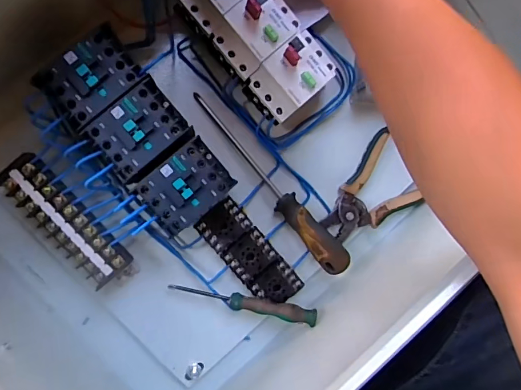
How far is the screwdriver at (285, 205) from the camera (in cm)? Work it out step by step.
Opposite edges: (193, 93), (344, 270)
Real size across the line of sight ≈ 25.3 cm
Size in the image = sqrt((344 - 193)^2 + (270 - 93)^2) = 233 px
Focal length ≈ 410 px
Depth = focal length * real size / size in the image = 410 * 25.3 / 233 = 44.5 cm
